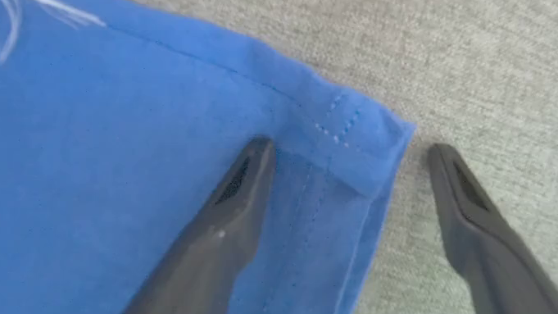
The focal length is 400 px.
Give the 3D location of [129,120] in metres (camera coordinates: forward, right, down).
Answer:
(0.096, -0.033, -0.008)

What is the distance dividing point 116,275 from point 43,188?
2.6 centimetres

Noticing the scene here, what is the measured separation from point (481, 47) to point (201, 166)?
76 millimetres

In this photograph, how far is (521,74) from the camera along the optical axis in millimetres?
96

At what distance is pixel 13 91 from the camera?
0.309 feet

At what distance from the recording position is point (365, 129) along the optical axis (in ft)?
0.303

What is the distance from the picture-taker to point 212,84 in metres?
0.095

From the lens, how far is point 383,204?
0.099 m

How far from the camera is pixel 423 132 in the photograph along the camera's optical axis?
9.8 cm

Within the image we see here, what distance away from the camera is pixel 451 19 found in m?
0.094

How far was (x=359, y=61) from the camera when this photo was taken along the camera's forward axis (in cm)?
9.6

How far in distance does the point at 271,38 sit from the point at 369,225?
51 mm

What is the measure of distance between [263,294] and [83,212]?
0.045m

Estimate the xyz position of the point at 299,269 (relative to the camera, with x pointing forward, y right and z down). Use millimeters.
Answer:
(101, 5, 27)

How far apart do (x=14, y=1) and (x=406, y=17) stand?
8.7 cm

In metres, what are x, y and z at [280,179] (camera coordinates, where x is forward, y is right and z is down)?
(0.099, 0.001, 0.005)

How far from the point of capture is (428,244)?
0.103 meters
